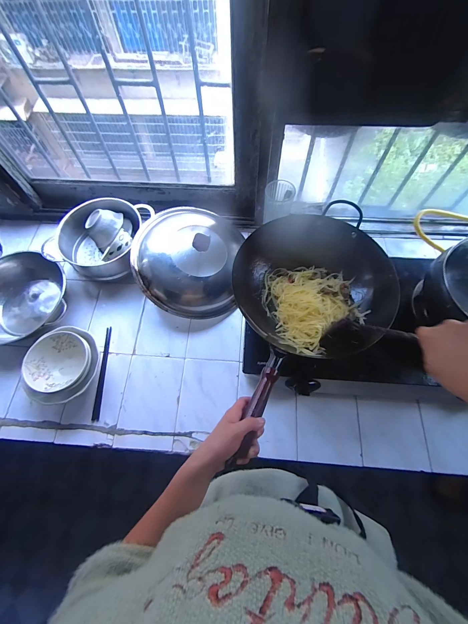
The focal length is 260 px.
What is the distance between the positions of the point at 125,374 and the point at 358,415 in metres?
0.599

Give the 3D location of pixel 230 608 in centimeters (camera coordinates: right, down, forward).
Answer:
(-0.2, 23.1, 20.4)

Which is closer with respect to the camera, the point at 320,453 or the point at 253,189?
the point at 320,453

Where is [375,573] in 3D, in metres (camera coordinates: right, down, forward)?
(0.128, 0.237, 0.238)

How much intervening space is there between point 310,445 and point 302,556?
409 mm

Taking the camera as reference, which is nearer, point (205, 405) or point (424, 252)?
point (205, 405)

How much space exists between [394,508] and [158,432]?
1.212 meters

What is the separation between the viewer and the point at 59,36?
59.4 centimetres

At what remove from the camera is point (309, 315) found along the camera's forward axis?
1.922 feet

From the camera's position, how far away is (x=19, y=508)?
45.28 inches

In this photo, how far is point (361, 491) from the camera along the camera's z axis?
1195mm

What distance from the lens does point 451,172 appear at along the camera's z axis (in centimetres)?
77.9

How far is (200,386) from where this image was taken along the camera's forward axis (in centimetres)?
68.3

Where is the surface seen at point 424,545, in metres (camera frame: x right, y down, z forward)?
(0.824, 1.012, 1.137)

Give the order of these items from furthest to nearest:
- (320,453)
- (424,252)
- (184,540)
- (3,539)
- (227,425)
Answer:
1. (3,539)
2. (424,252)
3. (320,453)
4. (227,425)
5. (184,540)

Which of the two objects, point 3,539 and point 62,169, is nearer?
point 62,169

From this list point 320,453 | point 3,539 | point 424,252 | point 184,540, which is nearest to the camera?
point 184,540

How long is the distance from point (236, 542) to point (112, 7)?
100.2 centimetres

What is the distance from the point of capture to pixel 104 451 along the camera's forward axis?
1198 millimetres

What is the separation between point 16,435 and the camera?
0.641m

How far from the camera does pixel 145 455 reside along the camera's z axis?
121.5cm

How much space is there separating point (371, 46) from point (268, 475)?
79.8 centimetres

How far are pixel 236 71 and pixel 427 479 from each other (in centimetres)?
165.5
